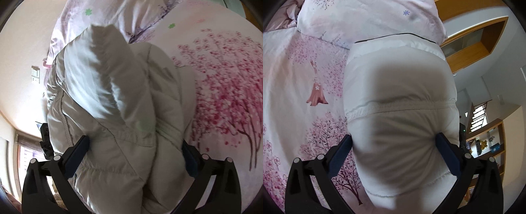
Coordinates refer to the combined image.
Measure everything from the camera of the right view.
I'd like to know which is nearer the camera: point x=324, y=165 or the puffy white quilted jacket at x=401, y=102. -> point x=324, y=165
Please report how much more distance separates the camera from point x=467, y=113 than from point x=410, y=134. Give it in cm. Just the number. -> 353.4
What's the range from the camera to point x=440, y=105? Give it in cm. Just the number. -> 10.9
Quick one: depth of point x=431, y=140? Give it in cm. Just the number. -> 9.9
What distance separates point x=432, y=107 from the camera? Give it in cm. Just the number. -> 10.4
